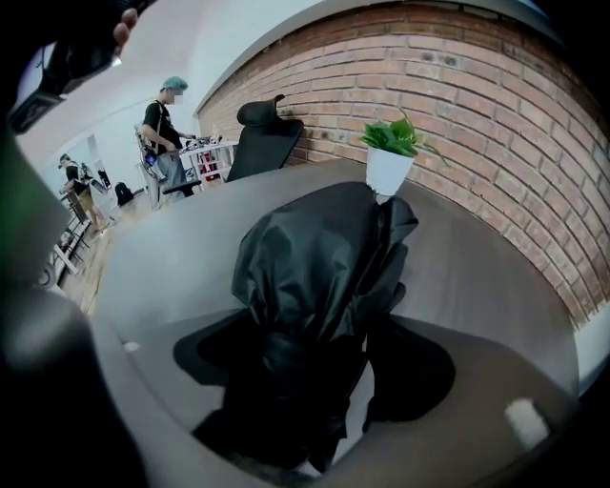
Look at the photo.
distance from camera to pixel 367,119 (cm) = 41
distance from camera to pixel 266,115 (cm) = 54
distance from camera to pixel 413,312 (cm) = 11
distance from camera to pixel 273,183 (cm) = 32
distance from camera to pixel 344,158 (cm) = 57
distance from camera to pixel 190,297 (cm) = 11
